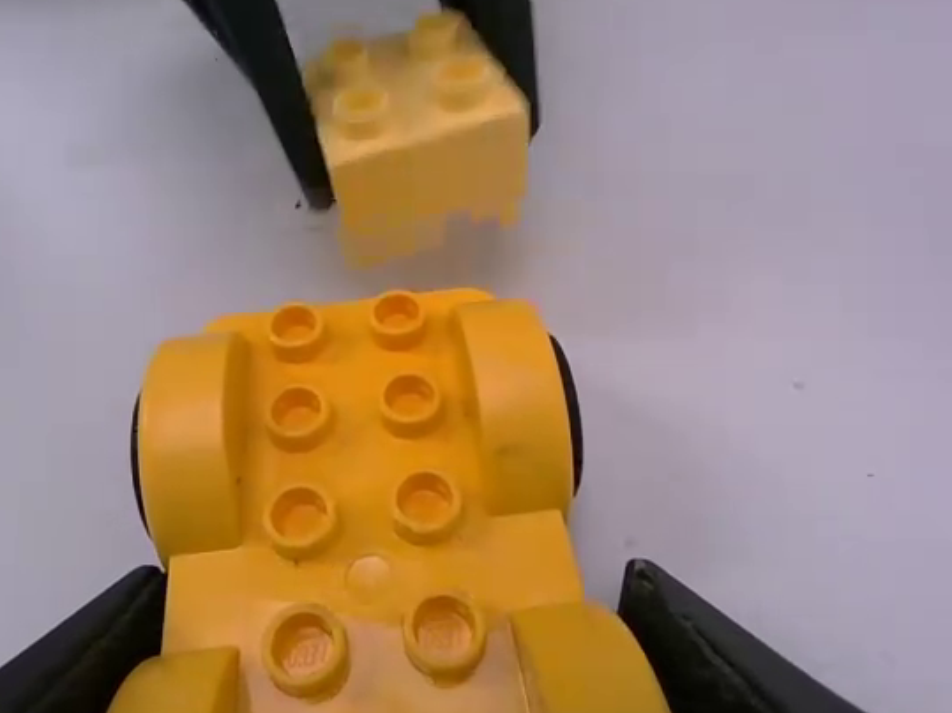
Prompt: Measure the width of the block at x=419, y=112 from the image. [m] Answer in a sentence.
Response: In reality, the block at x=419, y=112 is 0.033 m wide.

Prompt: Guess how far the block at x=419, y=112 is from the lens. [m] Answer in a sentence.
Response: The distance from the camera to the block at x=419, y=112 is 0.113 m.

